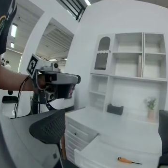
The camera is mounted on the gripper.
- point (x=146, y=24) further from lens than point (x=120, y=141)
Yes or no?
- Yes.
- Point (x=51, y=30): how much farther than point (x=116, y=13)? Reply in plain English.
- 80.1cm behind.
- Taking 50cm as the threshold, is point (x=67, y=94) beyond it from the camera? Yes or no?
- No.
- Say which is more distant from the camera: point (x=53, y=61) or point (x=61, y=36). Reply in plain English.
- Point (x=53, y=61) is the more distant one.
